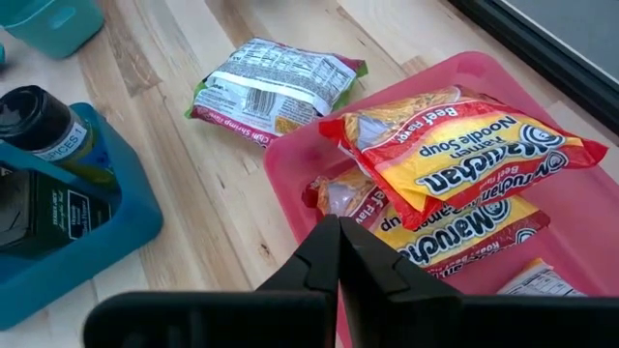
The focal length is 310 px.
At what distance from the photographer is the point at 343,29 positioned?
35.2 centimetres

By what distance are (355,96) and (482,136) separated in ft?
0.472

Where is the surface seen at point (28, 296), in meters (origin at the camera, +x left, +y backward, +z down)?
(0.214, -0.239, 0.092)

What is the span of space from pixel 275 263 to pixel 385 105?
15.2 centimetres

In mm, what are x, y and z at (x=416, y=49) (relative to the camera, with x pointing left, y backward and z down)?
(-111, -327, -131)

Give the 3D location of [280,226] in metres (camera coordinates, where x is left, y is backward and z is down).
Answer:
(0.025, -0.274, 0.045)

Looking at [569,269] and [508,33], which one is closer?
[569,269]

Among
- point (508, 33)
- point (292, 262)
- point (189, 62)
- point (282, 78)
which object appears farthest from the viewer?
point (189, 62)

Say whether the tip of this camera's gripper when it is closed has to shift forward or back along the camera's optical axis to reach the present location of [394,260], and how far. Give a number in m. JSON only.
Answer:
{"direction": "back", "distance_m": 0.038}

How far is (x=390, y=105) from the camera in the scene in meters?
0.227

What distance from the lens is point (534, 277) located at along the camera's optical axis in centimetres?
20.3

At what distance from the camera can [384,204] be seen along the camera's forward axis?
21.4cm

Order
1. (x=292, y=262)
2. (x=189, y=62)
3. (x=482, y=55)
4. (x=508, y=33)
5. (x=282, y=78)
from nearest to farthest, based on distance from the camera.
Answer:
(x=292, y=262)
(x=482, y=55)
(x=282, y=78)
(x=508, y=33)
(x=189, y=62)

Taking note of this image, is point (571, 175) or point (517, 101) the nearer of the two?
point (517, 101)

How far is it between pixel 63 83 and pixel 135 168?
7.78 inches

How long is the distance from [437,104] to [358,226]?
0.529 feet

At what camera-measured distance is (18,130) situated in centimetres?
21.4

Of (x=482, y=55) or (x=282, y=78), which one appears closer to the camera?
(x=482, y=55)

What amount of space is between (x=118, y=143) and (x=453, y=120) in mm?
278

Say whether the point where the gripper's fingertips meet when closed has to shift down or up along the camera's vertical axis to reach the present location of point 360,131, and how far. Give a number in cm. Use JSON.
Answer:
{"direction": "up", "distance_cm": 4.7}

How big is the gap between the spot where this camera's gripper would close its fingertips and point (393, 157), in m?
0.095

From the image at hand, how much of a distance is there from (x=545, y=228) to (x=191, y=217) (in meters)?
0.293

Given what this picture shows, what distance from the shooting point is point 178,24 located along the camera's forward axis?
1.292 feet

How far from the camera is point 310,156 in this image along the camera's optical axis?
0.845 feet

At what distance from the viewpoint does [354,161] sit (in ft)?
0.920

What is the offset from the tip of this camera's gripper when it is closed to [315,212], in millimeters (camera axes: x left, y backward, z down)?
(6, -133, 10)

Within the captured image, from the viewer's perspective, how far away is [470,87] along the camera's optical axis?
0.243 metres
